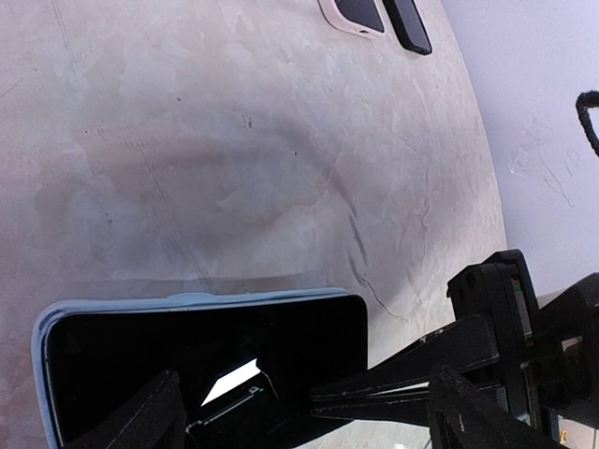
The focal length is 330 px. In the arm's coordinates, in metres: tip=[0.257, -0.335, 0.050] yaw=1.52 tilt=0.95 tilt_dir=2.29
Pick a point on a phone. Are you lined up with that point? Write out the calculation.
Phone: at (408, 13)
Going straight down, the gripper lands at: (233, 364)
Gap right in the image ≈ 0.206 m
Gap up in the image ≈ 0.313 m
Image right, in the arm's axes = (cos(yaw), sin(yaw)) = (cos(1.52), sin(1.52)) = (0.051, 0.999)
Image up, in the arm's axes = (-sin(yaw), cos(yaw)) = (-0.999, 0.051)
Move = gap right × image right + gap up × image up = 0.206 × (0.051, 0.999) + 0.313 × (-0.999, 0.051) = (-0.302, 0.222) m
New position = tip + move = (0.257, -0.335) + (-0.302, 0.222) = (-0.045, -0.113) m
Distance to move = √((-0.302)² + 0.222²) = 0.375 m
Lined up (within 0.02 m)? 0.375 ≥ 0.02, so no
